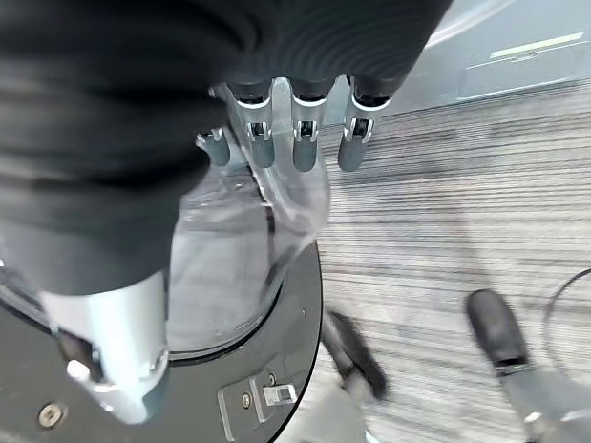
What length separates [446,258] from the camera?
21.02 inches

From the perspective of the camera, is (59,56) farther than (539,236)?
No

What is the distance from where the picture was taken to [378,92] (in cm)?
12.0

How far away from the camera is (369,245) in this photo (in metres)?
0.586

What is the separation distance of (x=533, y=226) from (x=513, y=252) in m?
0.048

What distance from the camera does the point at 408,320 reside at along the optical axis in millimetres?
556

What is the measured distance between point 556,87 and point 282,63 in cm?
60.0

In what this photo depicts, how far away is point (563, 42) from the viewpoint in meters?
0.410

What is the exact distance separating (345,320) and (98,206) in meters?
0.601

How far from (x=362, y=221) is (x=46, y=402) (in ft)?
1.739

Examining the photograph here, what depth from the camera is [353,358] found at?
0.579 m

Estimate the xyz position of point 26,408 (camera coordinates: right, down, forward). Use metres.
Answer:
(-0.121, 0.084, 0.125)

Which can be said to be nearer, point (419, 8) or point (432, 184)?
point (419, 8)

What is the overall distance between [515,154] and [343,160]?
1.422 ft

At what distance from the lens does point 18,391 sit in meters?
0.126

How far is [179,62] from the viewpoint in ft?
0.164

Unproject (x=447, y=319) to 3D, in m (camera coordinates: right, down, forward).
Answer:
(0.262, 0.170, 0.533)

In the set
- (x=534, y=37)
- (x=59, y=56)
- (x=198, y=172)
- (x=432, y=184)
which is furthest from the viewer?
(x=432, y=184)

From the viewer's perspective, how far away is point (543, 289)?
48.1cm

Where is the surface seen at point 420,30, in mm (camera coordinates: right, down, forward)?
(28, -44, 73)

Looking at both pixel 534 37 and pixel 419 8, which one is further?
pixel 534 37

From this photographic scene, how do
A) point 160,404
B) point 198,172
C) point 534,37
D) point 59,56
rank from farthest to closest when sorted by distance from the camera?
1. point 534,37
2. point 160,404
3. point 198,172
4. point 59,56

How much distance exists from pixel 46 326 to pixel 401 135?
0.577 meters
